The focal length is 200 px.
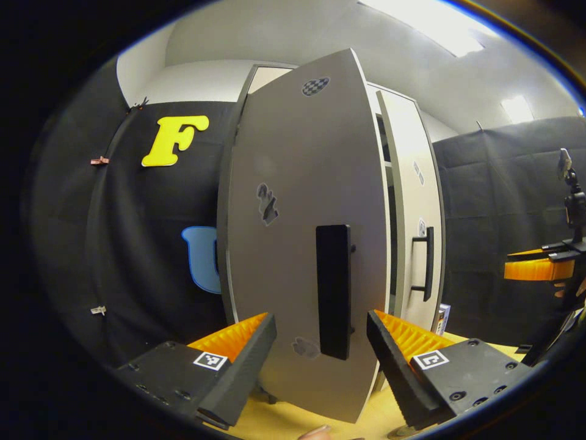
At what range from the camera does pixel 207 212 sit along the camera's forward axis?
0.742 metres

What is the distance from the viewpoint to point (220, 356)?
7.1 centimetres

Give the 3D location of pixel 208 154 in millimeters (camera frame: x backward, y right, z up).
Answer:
(-758, -379, 318)

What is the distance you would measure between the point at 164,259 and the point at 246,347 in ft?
2.512

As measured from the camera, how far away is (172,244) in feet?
2.230

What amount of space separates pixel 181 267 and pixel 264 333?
0.727 metres

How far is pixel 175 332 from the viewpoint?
0.620 m

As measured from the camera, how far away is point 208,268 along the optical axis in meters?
0.721

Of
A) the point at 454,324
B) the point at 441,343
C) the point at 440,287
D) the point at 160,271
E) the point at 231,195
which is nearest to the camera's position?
the point at 441,343

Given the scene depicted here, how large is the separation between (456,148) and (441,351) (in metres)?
1.501

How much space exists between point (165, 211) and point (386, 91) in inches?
36.93

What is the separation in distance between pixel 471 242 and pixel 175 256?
61.43 inches

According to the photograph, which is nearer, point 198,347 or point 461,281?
point 198,347

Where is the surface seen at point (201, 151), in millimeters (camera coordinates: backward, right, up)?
(-750, -412, 335)

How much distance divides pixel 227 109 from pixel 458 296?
1.802 m

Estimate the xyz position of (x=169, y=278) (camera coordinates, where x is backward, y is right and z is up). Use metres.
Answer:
(-0.657, -0.521, -0.267)

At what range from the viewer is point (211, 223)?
74.4cm

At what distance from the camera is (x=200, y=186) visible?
0.740 m

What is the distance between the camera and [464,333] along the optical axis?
0.669 metres

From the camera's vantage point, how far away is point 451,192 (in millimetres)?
970

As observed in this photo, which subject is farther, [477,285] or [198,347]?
[477,285]

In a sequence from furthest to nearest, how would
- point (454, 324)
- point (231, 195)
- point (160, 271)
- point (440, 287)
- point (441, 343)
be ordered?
point (454, 324) → point (160, 271) → point (440, 287) → point (231, 195) → point (441, 343)
